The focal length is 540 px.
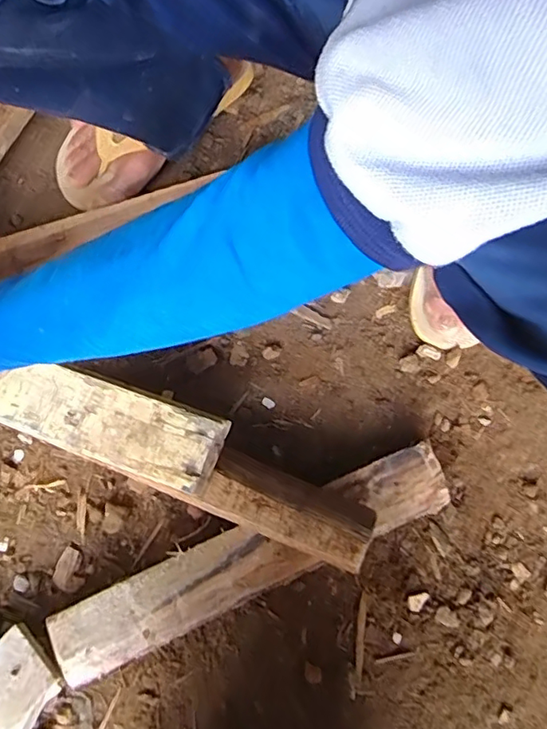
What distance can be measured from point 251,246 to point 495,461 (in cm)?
35.2

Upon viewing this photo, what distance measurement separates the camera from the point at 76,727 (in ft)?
1.427

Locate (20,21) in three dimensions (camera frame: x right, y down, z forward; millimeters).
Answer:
(-121, -163, 260)

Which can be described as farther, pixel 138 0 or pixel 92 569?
pixel 92 569

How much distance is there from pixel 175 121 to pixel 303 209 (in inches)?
11.74

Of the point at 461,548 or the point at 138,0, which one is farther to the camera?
the point at 461,548

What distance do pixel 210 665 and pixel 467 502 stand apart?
26.0cm

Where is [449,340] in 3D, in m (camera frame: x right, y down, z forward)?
(0.165, -0.022, 0.511)

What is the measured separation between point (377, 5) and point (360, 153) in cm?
5.0

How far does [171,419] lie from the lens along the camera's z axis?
1.360ft

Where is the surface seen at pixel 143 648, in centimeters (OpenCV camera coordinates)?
(-10.2, 22.1, 42.4)

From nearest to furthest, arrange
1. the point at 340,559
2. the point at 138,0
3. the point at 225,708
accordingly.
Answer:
1. the point at 138,0
2. the point at 340,559
3. the point at 225,708

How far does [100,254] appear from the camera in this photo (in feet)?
1.004

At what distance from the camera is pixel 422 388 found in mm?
511

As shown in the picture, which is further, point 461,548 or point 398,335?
point 398,335

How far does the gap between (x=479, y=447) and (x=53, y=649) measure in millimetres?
392

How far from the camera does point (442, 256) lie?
0.186 m

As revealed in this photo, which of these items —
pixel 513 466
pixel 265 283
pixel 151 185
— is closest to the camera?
pixel 265 283

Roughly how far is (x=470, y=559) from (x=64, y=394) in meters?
0.365

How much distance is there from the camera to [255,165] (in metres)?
0.250

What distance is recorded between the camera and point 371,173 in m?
0.184

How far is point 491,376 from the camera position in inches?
20.37

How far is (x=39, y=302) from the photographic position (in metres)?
0.320
